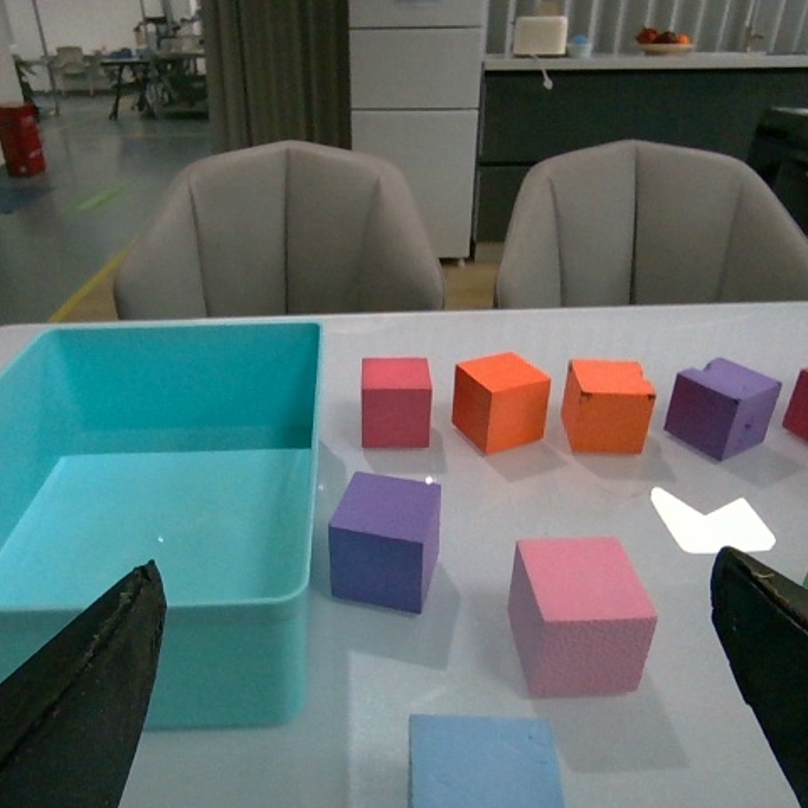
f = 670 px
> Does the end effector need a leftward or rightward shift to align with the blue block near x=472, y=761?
right
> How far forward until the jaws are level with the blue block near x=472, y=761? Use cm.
~8.9 centimetres
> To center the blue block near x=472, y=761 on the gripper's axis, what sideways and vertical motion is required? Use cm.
3.8 centimetres right / 19.2 centimetres down
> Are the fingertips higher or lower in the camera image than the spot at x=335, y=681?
higher
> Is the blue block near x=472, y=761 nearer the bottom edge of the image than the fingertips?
yes
